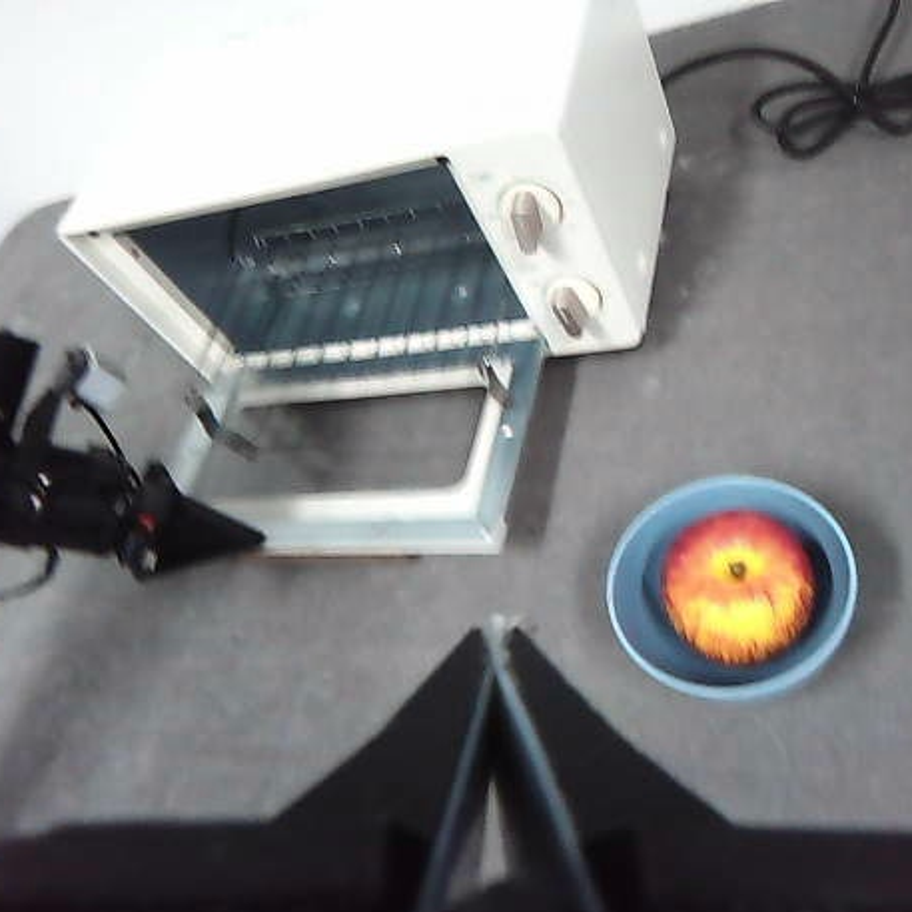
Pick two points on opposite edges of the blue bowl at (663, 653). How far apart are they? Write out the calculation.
Real size ≈ 12.3 cm
Edge pixels: (607, 587), (857, 587)
Size in the image = 857 - 607 = 250 px
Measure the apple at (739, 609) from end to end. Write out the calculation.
Real size ≈ 7.6 cm
Edge pixels: (739, 511), (739, 663)
Size in the image = 663 - 511 = 152 px
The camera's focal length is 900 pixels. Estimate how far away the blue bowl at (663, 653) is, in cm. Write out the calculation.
Distance = focal length · real size / size in the image = 900 · 12.3 / 250 = 44.3 cm
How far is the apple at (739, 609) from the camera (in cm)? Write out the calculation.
Distance = focal length · real size / size in the image = 900 · 7.6 / 152 = 45.0 cm
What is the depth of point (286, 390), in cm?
70.2
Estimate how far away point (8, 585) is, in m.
0.740
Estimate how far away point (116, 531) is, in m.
0.518
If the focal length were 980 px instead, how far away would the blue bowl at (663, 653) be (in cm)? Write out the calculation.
Distance = focal length · real size / size in the image = 980 · 12.3 / 250 = 48.2 cm
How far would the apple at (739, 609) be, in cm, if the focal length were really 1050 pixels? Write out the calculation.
Distance = focal length · real size / size in the image = 1050 · 7.6 / 152 = 52.5 cm
